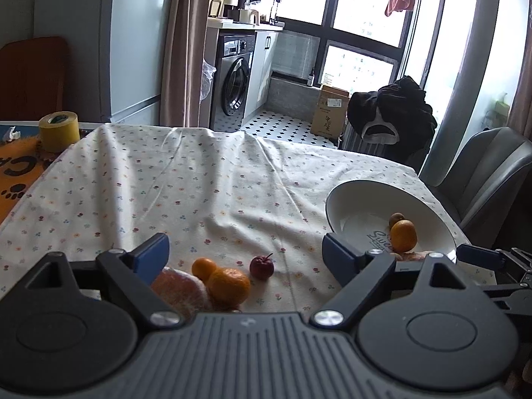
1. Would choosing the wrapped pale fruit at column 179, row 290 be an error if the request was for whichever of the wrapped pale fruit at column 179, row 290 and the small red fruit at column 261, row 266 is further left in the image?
No.
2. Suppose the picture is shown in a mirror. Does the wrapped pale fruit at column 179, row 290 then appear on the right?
Yes.
